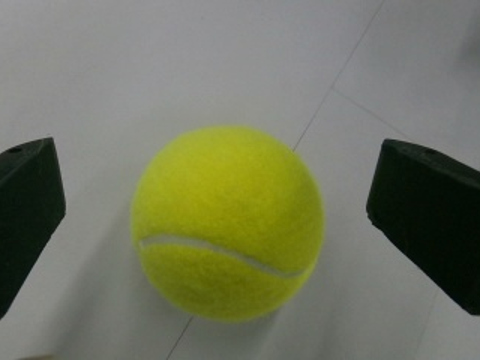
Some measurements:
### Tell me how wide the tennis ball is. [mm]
The tennis ball measures 60 millimetres across.

